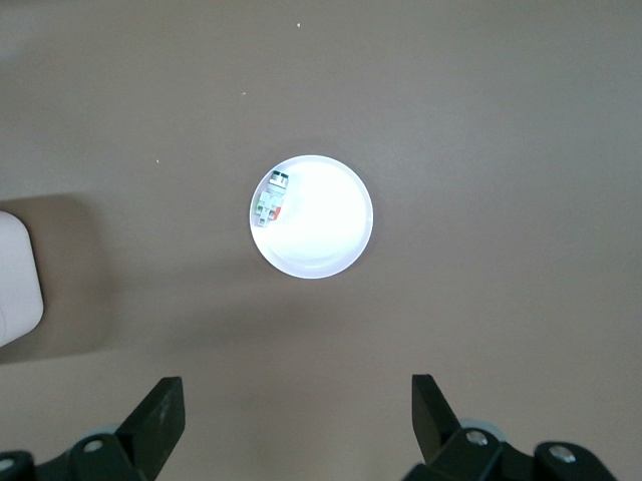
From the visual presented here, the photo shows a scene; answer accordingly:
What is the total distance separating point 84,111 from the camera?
0.585 meters

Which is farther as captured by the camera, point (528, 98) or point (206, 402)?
point (206, 402)

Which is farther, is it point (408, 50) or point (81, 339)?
point (81, 339)

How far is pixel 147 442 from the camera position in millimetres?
120

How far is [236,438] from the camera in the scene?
0.633m

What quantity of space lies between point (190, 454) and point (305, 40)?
68.2cm

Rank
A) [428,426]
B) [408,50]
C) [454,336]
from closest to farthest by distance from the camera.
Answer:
[428,426] → [408,50] → [454,336]

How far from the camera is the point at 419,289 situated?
23.79 inches

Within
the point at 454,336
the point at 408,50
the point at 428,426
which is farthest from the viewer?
the point at 454,336

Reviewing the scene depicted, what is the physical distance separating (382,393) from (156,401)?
1.802ft

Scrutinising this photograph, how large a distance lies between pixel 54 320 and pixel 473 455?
70.6 centimetres

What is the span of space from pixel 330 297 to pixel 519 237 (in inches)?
11.99

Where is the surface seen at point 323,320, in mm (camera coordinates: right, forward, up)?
(0, 612, -123)

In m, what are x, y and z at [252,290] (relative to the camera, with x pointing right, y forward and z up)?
(-0.111, 0.609, -0.075)

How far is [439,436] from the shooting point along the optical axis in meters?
0.113

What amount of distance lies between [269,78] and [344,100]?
0.117 m

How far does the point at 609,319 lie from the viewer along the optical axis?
23.77 inches

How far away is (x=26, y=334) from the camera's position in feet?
2.039

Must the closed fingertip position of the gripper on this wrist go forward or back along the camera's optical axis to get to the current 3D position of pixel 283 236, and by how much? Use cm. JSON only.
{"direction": "forward", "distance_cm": 43.3}

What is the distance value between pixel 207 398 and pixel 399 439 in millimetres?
321

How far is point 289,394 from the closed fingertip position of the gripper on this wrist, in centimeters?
49.9

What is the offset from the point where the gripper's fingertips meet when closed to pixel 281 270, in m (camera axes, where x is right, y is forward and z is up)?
(-0.053, 0.424, 0.018)

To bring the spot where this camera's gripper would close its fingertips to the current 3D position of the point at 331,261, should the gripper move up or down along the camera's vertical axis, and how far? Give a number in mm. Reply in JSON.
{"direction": "up", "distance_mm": 31}

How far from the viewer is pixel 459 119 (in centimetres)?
57.8

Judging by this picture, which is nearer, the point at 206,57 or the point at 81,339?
the point at 206,57

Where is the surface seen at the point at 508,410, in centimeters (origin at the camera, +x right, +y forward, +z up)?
(29.8, 62.1, -27.2)

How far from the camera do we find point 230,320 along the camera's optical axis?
61.4 cm
